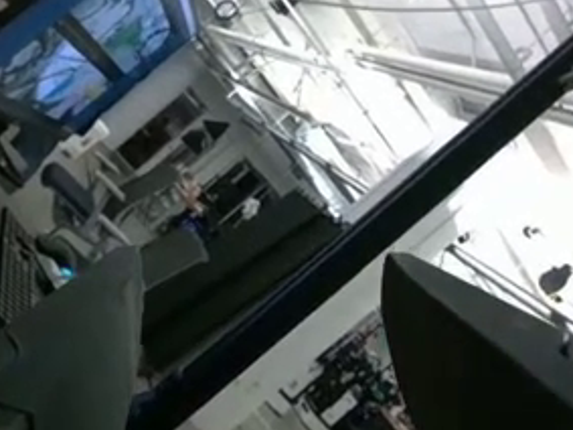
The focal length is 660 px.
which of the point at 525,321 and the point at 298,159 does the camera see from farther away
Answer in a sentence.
That's the point at 298,159.
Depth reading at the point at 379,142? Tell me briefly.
Somewhere near 5.37 m.
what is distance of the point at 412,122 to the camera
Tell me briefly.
About 5.32 m.
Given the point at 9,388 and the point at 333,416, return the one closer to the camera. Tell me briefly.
The point at 9,388.
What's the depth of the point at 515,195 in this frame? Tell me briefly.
4.77 m or so.
